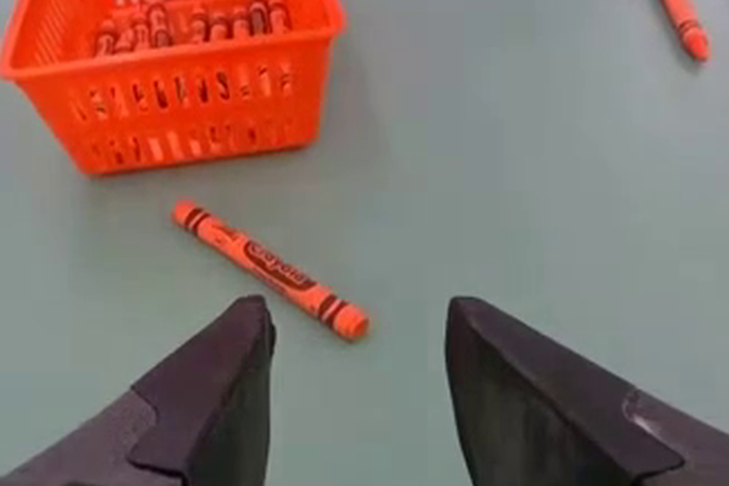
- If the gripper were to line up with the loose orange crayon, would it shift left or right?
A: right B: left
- B
